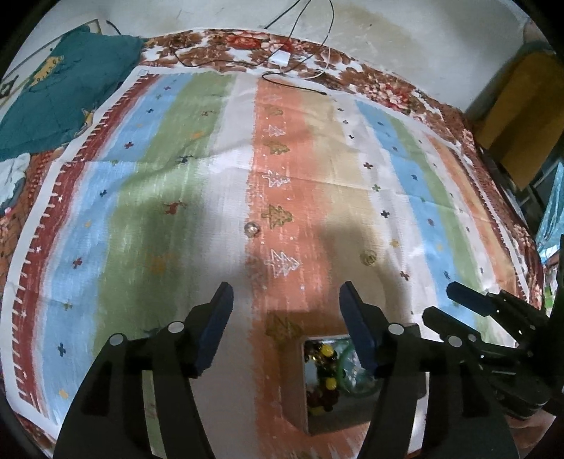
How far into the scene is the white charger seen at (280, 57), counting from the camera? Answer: 596mm.
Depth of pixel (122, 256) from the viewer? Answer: About 204mm from the camera.
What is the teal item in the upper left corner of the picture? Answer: It is a piece of teal fabric.
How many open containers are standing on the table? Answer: There is one open container on the table.
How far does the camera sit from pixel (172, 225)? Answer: It's roughly 244mm from the lens.
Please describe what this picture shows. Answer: The picture shows black robotic grippers at the lower edge of a table covered with a pastel striped cloth patterned with trees and stars, with a grey container of small colourful items in front and a white adapter with cables at the far end.
